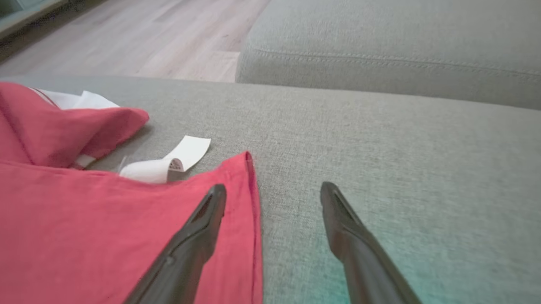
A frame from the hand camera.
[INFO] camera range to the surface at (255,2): 148.7 cm
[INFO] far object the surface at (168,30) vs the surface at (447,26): The surface at (168,30)
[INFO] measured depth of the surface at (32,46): 156.6 cm
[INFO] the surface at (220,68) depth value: 101.9 cm
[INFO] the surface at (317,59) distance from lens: 34.5 cm
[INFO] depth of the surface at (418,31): 31.2 cm
